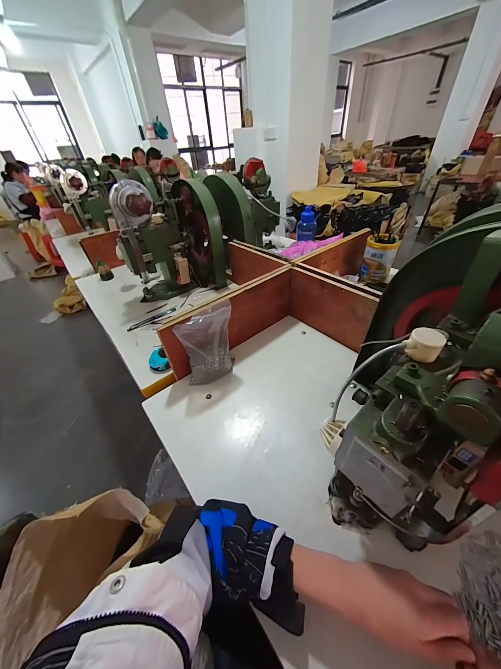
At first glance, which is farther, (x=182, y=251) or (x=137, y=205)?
(x=182, y=251)

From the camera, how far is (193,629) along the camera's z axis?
249mm

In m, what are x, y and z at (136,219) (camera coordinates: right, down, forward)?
(-0.406, -0.408, 0.835)

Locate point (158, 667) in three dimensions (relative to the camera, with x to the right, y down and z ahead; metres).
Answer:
(-0.076, 0.276, 0.194)

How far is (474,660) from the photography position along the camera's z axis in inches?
10.12

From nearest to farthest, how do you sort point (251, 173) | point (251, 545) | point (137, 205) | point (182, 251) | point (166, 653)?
point (166, 653) < point (251, 545) < point (137, 205) < point (182, 251) < point (251, 173)

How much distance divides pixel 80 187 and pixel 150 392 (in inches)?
57.46

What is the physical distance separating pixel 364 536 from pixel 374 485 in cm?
19.4

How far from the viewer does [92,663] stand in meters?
0.176

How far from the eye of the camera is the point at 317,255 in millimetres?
886

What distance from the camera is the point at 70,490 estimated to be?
1.212 m

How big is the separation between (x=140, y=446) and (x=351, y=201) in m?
2.815

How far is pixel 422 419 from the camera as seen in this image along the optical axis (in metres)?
0.261

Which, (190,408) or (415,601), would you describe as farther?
(190,408)

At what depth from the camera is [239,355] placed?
0.881 meters

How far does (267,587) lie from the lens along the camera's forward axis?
314mm

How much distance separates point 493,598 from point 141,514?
2.043 feet

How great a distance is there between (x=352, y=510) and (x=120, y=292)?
1.233 m

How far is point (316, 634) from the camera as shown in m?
0.383

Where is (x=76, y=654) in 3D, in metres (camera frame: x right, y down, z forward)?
(-0.132, 0.243, 0.178)

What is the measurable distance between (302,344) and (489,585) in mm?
574

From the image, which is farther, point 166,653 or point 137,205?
point 137,205

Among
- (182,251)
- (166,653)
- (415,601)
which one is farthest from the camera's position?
(182,251)
